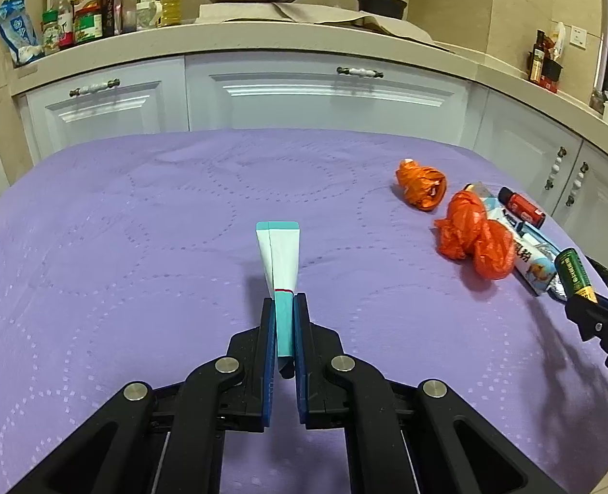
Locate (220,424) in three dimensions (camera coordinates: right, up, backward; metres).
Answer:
(-0.020, -0.044, -0.062)

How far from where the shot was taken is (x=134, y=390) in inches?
2.39

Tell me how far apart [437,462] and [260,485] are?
95 millimetres

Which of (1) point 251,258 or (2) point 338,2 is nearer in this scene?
(1) point 251,258

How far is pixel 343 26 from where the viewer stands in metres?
0.56

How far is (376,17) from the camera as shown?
0.68 meters

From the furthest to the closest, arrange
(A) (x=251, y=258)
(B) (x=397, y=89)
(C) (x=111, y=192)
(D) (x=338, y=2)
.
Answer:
(D) (x=338, y=2) → (B) (x=397, y=89) → (C) (x=111, y=192) → (A) (x=251, y=258)

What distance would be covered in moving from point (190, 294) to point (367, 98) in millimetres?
668

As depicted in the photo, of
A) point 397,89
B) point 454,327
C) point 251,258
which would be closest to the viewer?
point 454,327

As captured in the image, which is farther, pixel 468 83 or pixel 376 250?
pixel 468 83

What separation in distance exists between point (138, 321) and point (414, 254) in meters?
0.21

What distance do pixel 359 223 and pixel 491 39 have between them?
994mm

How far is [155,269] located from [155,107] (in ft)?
1.62

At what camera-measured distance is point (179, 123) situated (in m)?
0.57

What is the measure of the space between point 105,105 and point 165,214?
0.46 m

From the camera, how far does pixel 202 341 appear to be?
157 millimetres

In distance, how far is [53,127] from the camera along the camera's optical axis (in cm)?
44.3

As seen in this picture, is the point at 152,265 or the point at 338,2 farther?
the point at 338,2

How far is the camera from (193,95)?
0.54 meters

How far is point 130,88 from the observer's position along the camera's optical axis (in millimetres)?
473

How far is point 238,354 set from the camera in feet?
0.28

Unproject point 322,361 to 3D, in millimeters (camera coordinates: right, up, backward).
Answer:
(6, -33, -81)

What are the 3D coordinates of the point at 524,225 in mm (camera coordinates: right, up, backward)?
(236, 20, -251)
